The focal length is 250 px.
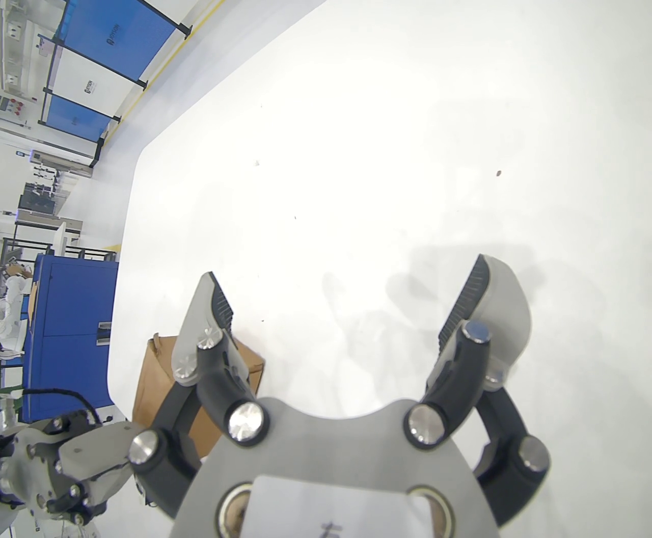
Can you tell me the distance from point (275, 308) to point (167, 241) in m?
0.309

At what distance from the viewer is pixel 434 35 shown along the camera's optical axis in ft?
0.617

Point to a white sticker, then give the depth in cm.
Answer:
(331, 509), 4.6 cm

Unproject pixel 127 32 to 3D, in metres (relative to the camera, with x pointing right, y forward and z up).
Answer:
(-2.756, 2.858, 3.012)

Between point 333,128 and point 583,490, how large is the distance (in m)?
0.301

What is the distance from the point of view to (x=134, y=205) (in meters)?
0.583

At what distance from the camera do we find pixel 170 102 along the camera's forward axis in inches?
112.64

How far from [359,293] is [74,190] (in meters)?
7.170

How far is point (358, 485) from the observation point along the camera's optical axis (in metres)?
0.051

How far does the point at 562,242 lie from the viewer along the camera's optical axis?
0.130 metres

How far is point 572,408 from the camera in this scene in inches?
4.61

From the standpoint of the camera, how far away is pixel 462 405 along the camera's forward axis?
6.4cm

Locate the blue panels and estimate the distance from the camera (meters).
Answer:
(123, 36), 2.899 meters

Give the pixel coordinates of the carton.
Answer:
(153,376)

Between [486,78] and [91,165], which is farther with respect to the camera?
[91,165]

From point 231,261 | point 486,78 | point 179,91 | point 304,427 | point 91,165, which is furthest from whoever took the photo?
point 91,165

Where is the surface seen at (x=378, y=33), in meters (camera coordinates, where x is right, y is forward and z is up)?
(0.041, 0.220, 0.211)

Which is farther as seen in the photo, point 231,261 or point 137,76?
point 137,76

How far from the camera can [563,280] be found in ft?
0.417

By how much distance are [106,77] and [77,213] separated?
2.797m
